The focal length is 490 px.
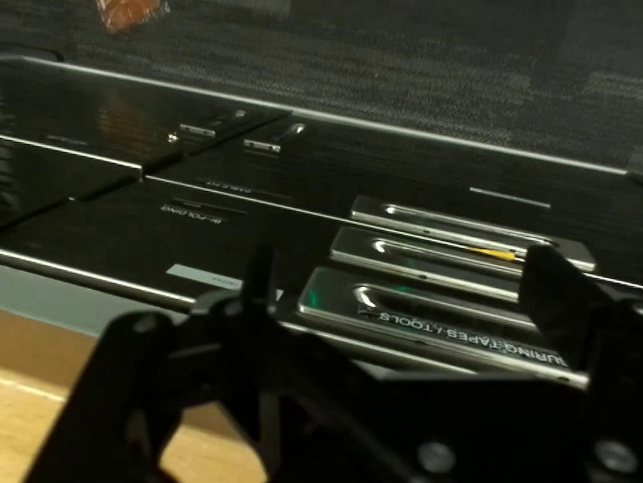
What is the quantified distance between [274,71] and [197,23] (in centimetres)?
16.5

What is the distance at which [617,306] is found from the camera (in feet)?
0.404

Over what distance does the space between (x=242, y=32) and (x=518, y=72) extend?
471 millimetres

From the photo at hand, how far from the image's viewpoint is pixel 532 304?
159 millimetres

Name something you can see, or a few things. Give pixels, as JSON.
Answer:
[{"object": "handle", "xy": [440, 329]}]

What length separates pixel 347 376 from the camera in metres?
0.086

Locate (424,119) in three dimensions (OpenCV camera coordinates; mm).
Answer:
(177, -208, 846)

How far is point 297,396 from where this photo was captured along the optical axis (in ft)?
0.276

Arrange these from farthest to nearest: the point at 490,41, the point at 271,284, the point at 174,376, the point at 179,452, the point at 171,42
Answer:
1. the point at 171,42
2. the point at 490,41
3. the point at 179,452
4. the point at 271,284
5. the point at 174,376

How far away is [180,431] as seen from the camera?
184 mm

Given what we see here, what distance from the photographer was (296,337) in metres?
0.097

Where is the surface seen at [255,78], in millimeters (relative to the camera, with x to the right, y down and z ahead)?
(-119, -295, 887)

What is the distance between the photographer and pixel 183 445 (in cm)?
18.6

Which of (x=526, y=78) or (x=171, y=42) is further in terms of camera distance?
(x=171, y=42)

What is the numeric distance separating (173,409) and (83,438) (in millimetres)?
37

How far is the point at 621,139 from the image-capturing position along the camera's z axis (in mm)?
793

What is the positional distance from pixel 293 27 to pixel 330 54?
79mm

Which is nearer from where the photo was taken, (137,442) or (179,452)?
(137,442)
